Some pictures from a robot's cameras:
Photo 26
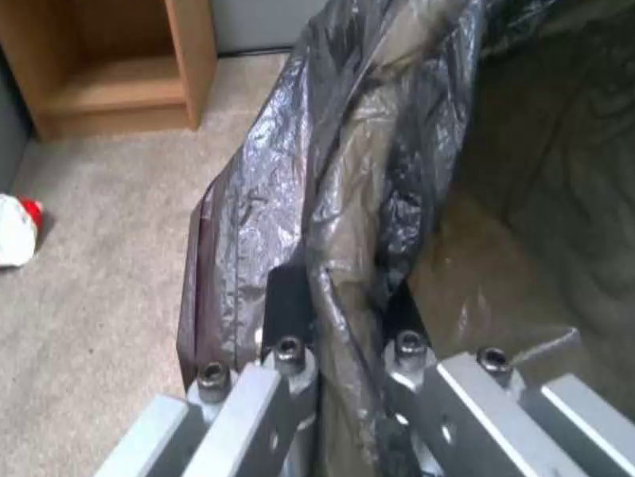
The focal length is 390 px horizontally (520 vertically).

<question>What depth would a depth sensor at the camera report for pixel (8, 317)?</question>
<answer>60.7 cm</answer>
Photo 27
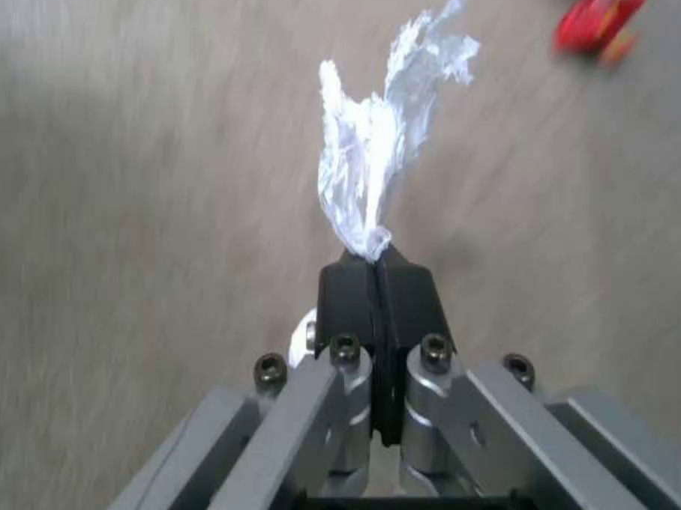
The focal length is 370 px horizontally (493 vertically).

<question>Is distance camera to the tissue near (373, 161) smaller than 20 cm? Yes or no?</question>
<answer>Yes</answer>
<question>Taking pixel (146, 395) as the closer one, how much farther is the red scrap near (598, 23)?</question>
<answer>9.8 cm</answer>
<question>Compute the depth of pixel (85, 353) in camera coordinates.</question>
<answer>17.6 cm</answer>
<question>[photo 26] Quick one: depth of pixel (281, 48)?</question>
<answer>115.4 cm</answer>
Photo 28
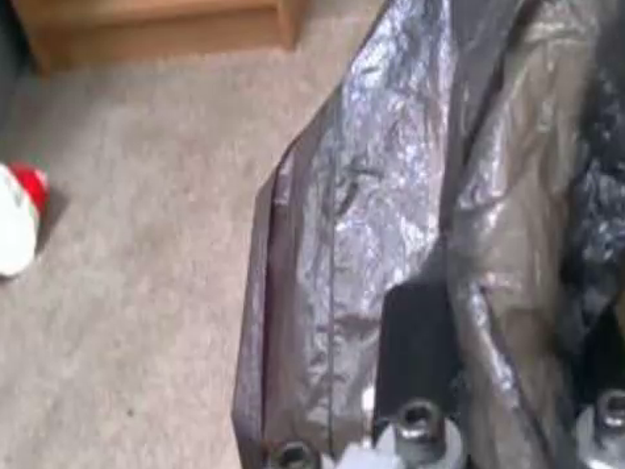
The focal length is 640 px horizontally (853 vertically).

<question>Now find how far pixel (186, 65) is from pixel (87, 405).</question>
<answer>45.8 cm</answer>
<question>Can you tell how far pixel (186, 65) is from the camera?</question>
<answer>99.2 cm</answer>
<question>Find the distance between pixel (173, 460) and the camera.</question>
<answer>59.5 cm</answer>
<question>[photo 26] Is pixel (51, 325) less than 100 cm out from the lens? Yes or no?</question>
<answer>Yes</answer>
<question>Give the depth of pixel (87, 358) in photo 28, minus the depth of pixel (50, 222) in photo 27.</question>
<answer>48.2 cm</answer>
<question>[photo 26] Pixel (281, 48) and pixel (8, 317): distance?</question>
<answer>85.4 cm</answer>
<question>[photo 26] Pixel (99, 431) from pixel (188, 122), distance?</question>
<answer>60.1 cm</answer>
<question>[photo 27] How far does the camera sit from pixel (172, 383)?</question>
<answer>17.2 cm</answer>
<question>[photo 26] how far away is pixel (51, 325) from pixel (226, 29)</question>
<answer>78.0 cm</answer>
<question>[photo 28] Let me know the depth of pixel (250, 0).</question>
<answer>96.5 cm</answer>
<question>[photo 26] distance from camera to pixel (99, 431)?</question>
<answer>49.2 cm</answer>
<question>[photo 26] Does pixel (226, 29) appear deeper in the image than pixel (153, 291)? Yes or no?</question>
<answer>Yes</answer>
